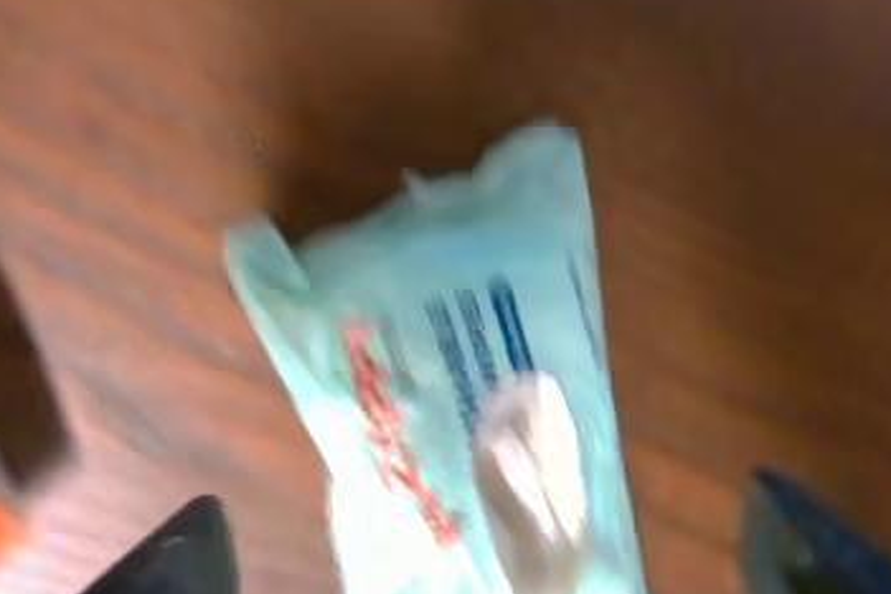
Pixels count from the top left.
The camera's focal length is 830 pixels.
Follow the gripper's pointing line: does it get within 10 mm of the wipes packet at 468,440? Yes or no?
no
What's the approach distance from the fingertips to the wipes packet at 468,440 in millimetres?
53
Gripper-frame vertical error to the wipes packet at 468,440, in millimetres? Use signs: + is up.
-23
